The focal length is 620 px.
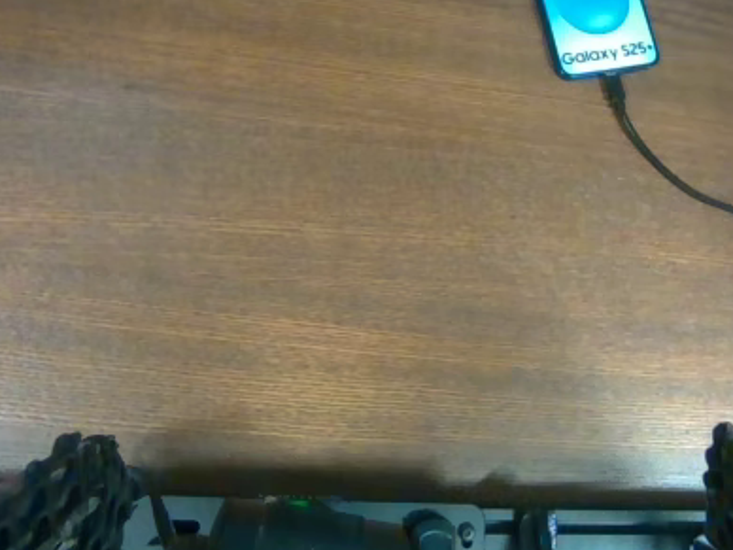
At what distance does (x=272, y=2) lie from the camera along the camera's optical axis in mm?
392

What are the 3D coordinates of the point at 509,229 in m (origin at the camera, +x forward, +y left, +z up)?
(0.383, -0.091, 0.029)

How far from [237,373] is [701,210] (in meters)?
0.319

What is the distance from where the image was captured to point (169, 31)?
0.383 metres

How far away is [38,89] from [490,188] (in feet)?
0.906

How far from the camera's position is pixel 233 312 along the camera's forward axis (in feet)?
1.187

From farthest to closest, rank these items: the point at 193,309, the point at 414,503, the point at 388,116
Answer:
the point at 388,116, the point at 193,309, the point at 414,503

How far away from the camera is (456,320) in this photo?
14.62 inches

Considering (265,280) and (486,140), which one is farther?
(486,140)

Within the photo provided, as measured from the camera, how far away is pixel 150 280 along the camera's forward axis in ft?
1.184

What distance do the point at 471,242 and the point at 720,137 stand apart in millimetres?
200

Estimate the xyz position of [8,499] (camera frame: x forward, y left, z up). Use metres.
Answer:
(0.076, 0.041, -0.026)

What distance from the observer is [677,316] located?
383 millimetres

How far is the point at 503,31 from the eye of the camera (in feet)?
1.322

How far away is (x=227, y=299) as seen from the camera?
0.363 meters

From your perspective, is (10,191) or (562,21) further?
(562,21)

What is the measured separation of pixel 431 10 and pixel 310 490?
31.0 cm

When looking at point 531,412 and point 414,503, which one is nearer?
point 414,503

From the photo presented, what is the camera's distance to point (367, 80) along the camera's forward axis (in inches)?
15.33

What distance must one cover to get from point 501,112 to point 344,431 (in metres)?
0.224

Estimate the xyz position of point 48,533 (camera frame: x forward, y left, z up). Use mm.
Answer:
(84, 41, -33)

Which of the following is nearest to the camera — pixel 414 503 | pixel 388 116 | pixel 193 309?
pixel 414 503

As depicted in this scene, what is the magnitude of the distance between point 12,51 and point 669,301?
0.432 m
